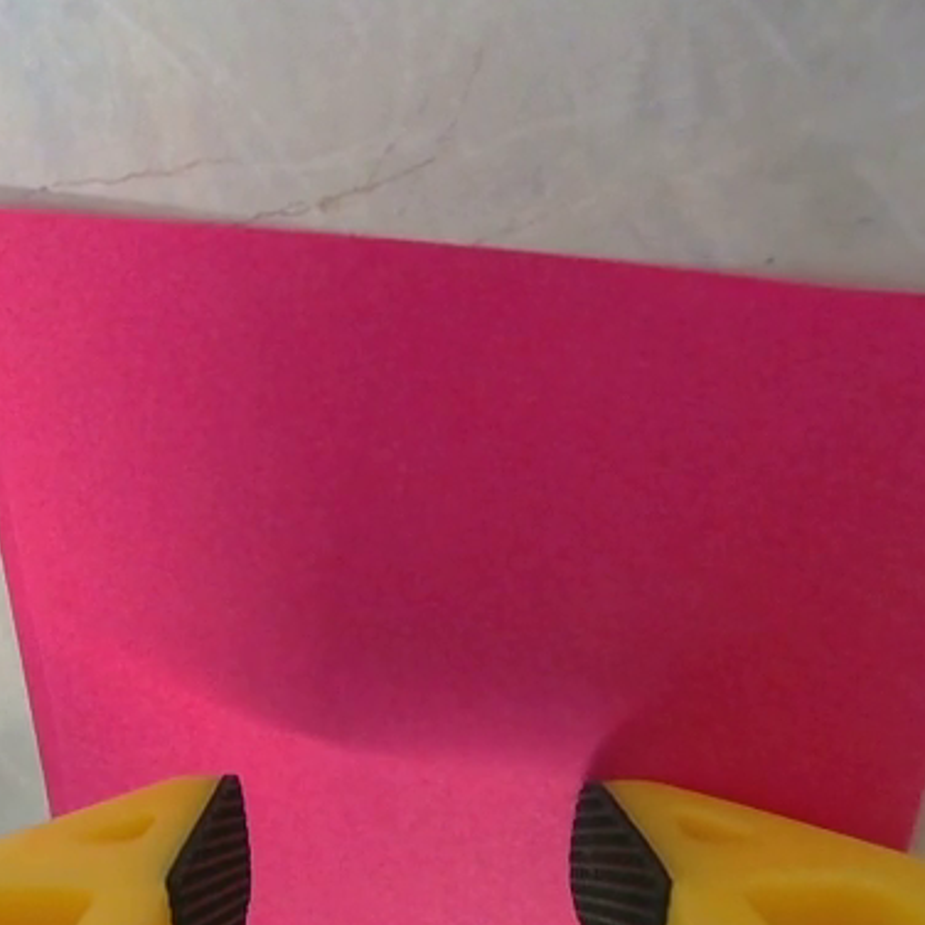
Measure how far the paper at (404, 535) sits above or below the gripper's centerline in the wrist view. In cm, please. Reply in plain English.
Go 2.7 cm up.
